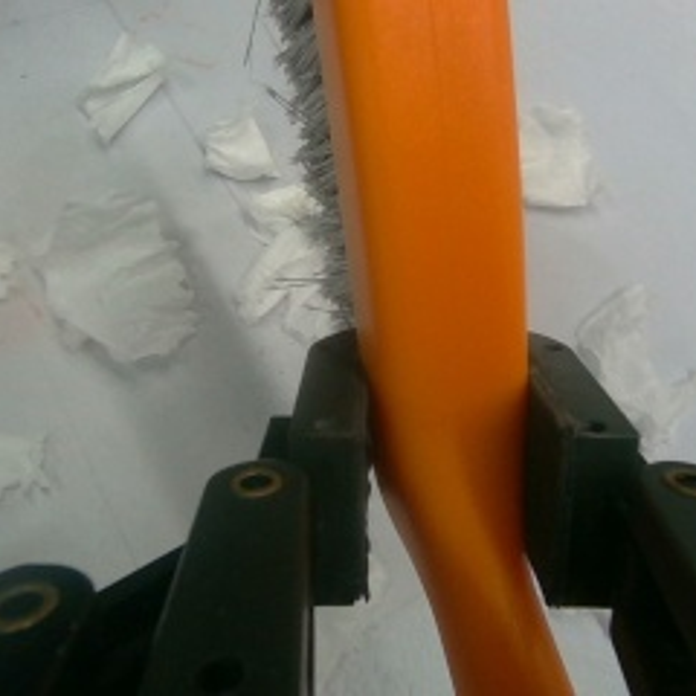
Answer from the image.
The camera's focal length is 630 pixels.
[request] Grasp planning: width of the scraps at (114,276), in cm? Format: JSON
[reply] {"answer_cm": 4.8}
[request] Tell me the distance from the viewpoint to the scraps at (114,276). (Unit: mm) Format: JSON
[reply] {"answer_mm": 230}
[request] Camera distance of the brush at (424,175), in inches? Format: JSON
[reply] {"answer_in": 3.1}
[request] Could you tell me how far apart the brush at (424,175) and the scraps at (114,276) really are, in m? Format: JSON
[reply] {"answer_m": 0.182}
